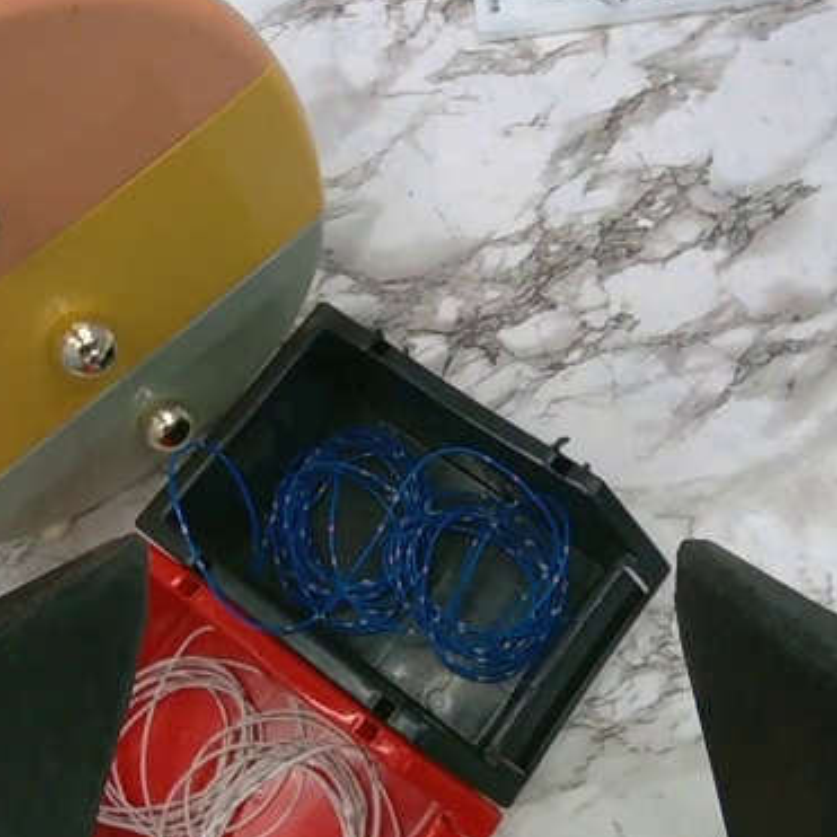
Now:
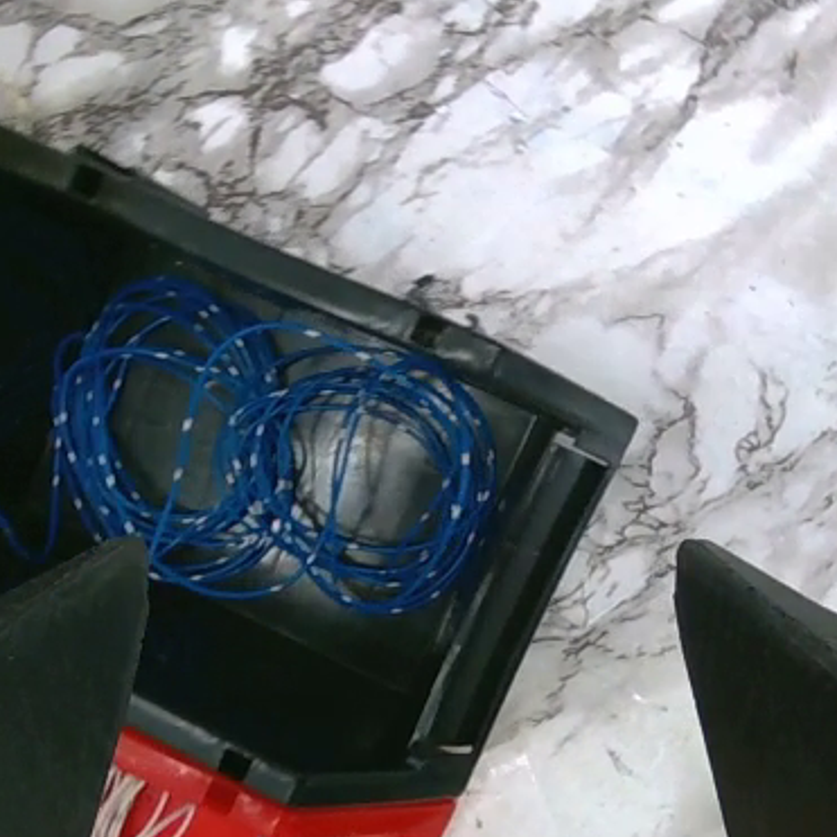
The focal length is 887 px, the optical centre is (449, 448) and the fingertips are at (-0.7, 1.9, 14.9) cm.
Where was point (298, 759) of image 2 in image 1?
[424, 718]
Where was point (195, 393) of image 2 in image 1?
[378, 503]
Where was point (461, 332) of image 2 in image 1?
[581, 471]
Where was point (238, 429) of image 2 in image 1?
[403, 529]
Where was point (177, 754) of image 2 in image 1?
[347, 694]
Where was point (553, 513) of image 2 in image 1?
[605, 620]
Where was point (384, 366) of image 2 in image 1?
[510, 506]
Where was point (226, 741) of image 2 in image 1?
[382, 692]
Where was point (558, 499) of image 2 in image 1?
[610, 610]
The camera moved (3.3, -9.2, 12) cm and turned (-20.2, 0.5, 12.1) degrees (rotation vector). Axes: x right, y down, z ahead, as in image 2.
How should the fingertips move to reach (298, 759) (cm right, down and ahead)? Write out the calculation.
In image 1: (424, 718)
Lens distortion: small
With the camera's turn undone = (424, 718) rotated by (20.2, -0.5, -12.1) degrees = (440, 400)
Disparity in y = 400 - 759 = -359 px
Pixels from centre = 400 - 448 = -48 px
Depth = (focal length * move down - pixels from centre * move ahead) / disparity = (887 * (-9.2) - (-48) * 12) / (-359) = (-8160.4 - (-576)) / (-359) = -7584.4 / (-359) = 21.1 cm
Right of the camera = (x - centre x) * depth / focal length = (298 - 449) * 21.1 / 887 = -3.6 cm
Down from the camera = (y - centre y) * depth / focal length = (759 - 448) * 21.1 / 887 = 7.4 cm
Offset = (right, down, depth) - fingertips = (-3.6, 7.4, 21.1) - (-0.7, 1.9, 14.9) = (-2.9, 5.5, 6.2) cm
Between the fingers? no
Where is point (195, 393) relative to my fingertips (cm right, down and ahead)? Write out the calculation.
In image 1: (378, 503)
Lens distortion: small
With the camera's turn undone = (378, 503) rotated by (20.2, -0.5, -12.1) degrees = (347, 201)
Disparity in y = 201 - 393 = -192 px
Pixels from centre = 201 - 448 = -247 px
Depth = (focal length * move down - pixels from centre * move ahead) / disparity = (887 * (-9.2) - (-247) * 12) / (-192) = (-8160.4 - (-2964)) / (-192) = -5196.4 / (-192) = 27.1 cm
Right of the camera = (x - centre x) * depth / focal length = (195 - 449) * 27.1 / 887 = -7.8 cm
Down from the camera = (y - centre y) * depth / focal length = (393 - 448) * 27.1 / 887 = -1.7 cm
Offset = (right, down, depth) - fingertips = (-7.8, -1.7, 27.1) - (-0.7, 1.9, 14.9) = (-7.1, -3.6, 12.2) cm
Between the fingers? no
